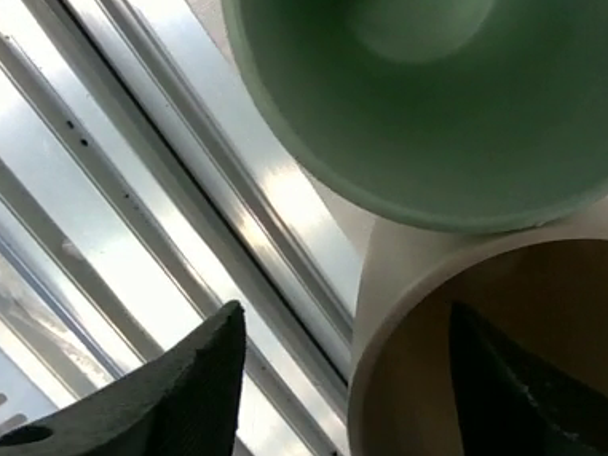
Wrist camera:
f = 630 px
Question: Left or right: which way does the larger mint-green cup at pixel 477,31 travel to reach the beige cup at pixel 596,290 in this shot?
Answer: right

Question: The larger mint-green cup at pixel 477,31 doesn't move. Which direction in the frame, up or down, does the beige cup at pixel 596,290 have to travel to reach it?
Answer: up

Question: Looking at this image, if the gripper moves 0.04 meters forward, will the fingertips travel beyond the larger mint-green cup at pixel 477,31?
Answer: no

